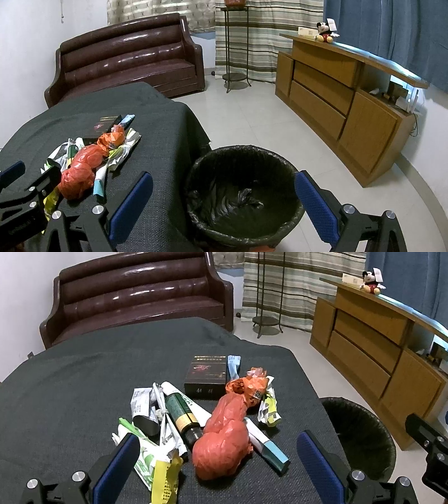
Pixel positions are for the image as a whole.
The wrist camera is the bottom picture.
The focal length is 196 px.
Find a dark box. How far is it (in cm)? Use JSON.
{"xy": [207, 373], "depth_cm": 27.3}
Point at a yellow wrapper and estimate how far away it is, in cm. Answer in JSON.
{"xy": [164, 497], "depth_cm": 14.1}
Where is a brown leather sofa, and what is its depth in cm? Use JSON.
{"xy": [139, 294], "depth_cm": 175.8}
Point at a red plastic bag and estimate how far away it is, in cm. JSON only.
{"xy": [223, 443], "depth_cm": 16.2}
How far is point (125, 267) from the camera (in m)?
1.683
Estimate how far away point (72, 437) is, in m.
0.196
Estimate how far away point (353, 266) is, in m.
1.331
